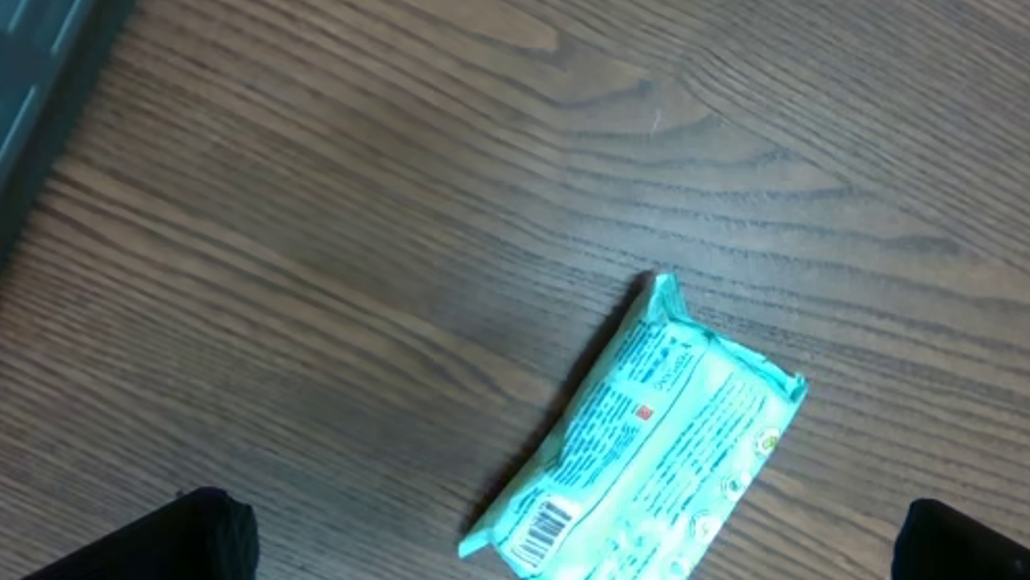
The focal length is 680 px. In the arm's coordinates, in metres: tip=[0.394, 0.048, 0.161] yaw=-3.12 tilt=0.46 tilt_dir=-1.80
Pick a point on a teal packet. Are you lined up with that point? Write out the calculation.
Teal packet: pixel (601, 524)
Spot straight below the gripper: (511, 374)
Error right in the image ≈ 0.032 m
Error up in the image ≈ -0.053 m
Image right, in the arm's axes = (cos(yaw), sin(yaw)) = (cos(-3.12), sin(-3.12)) = (-1.000, -0.022)
Image up, in the arm's axes = (-sin(yaw), cos(yaw)) = (0.022, -1.000)
Move = error right × image right + error up × image up = 0.032 × (-1.000, -0.022) + (-0.053) × (0.022, -1.000) = (-0.033, 0.052) m
Goal = tip + move = (0.394, 0.048) + (-0.033, 0.052) = (0.361, 0.100) m
Length of the move = √((-0.033)² + 0.052²) = 0.062 m
Lined up (within 0.02 m)? 0.062 ≥ 0.02, so no
